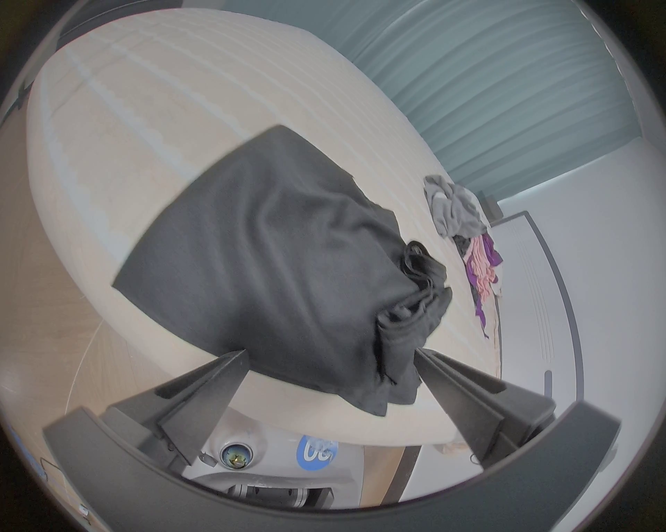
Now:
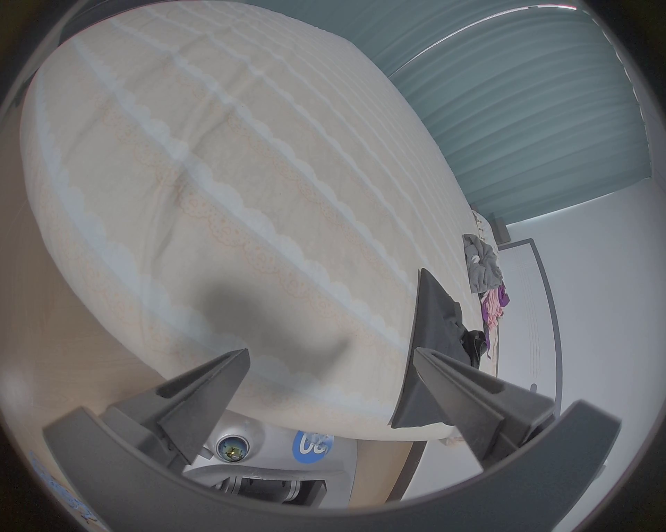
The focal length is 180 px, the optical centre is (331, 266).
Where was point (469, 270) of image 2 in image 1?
[430, 206]
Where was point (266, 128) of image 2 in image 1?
out of view
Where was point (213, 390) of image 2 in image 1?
on the gripper
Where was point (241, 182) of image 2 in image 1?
out of view
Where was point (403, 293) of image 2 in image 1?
[216, 130]
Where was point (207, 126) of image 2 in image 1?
out of view
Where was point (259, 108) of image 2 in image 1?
out of view
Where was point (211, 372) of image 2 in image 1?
on the gripper
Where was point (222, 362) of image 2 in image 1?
on the gripper
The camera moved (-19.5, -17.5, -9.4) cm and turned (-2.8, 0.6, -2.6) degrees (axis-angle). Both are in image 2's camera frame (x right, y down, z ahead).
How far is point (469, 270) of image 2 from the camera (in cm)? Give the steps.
In image 1: (430, 206)
Lens distortion: too large to triangulate
Depth by eye ≈ 50.3 cm
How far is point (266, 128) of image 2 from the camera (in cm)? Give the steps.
In image 1: out of view, so can't triangulate
Depth by eye ≈ 13.4 cm
